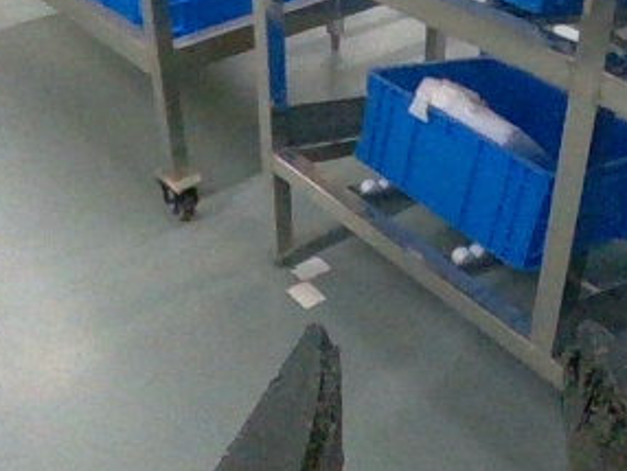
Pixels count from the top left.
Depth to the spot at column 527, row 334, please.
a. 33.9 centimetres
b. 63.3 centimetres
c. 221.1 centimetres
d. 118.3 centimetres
d

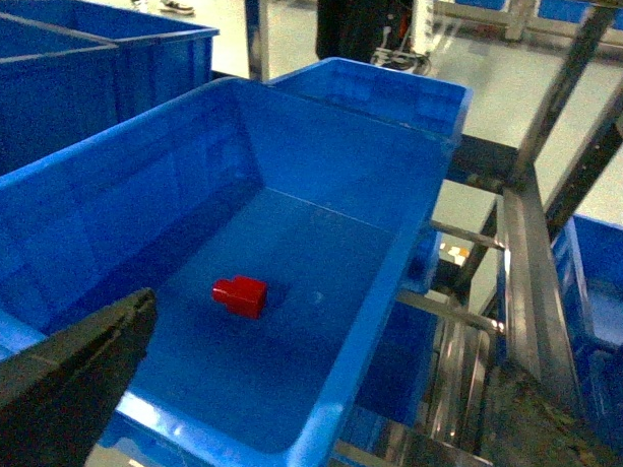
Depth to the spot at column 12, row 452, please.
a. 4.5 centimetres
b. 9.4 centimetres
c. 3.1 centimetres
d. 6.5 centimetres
d

